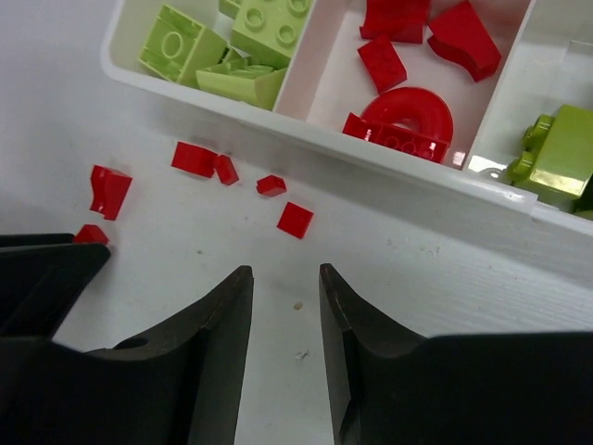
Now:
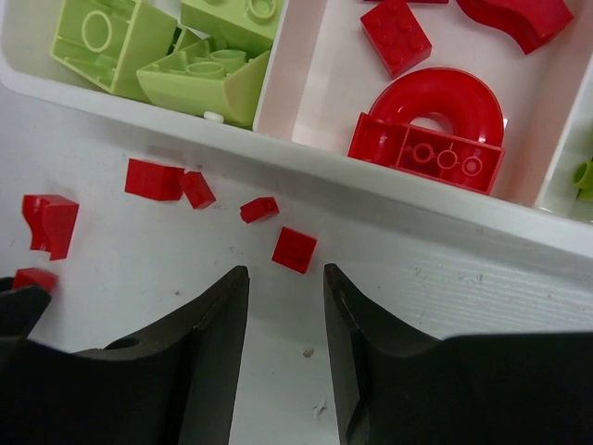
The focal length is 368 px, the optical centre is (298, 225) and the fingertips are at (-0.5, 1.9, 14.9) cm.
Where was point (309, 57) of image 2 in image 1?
[320, 75]
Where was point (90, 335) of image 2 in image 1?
[129, 283]
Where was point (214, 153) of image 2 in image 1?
[242, 140]
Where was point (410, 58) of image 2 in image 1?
[391, 80]
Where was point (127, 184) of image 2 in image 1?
[174, 159]
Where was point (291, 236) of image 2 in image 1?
[293, 209]
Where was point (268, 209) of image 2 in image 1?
[278, 186]
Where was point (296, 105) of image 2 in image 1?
[308, 108]
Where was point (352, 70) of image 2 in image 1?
[350, 87]
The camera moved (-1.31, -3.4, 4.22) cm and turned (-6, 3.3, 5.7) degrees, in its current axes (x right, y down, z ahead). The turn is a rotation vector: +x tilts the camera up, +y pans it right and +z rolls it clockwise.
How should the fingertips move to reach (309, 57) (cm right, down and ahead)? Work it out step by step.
Match in image 1: (320, 75)
Lens distortion: small
Corrected for the turn = (320, 75) rotated by (6, -3.3, -5.7) degrees = (282, 28)
Parallax in y = 28 - 57 = -29 px
Pixels from centre = 28 - 225 = -197 px
Depth = (focal length * move down - pixels from centre * move ahead) / parallax = (368 * (-3.4) - (-197) * 4.22) / (-29) = (-1251.2 - (-831.34)) / (-29) = -419.86 / (-29) = 14.5 cm
Right of the camera = (x - centre x) * depth / focal length = (309 - 298) * 14.5 / 368 = 0.4 cm
Down from the camera = (y - centre y) * depth / focal length = (57 - 225) * 14.5 / 368 = -6.6 cm
From the fingertips = (right, down, depth) - fingertips = (0.4, -6.6, 14.5) - (-0.5, 1.9, 14.9) = (0.9, -8.5, -0.4) cm
Between the fingers? no
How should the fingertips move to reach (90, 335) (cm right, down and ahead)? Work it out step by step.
Match in image 1: (129, 283)
Lens distortion: small
Corrected for the turn = (129, 283) rotated by (6, -3.3, -5.7) degrees = (110, 263)
Parallax in y = 263 - 335 = -72 px
Pixels from centre = 263 - 225 = 38 px
Depth = (focal length * move down - pixels from centre * move ahead) / parallax = (368 * (-3.4) - 38 * 4.22) / (-72) = (-1251.2 - 160.36) / (-72) = -1411.56 / (-72) = 19.6 cm
Right of the camera = (x - centre x) * depth / focal length = (90 - 298) * 19.6 / 368 = -11.1 cm
Down from the camera = (y - centre y) * depth / focal length = (335 - 225) * 19.6 / 368 = 5.9 cm
From the fingertips = (right, down, depth) - fingertips = (-11.1, 5.9, 19.6) - (-0.5, 1.9, 14.9) = (-10.6, 4.0, 4.7) cm
Between the fingers? no
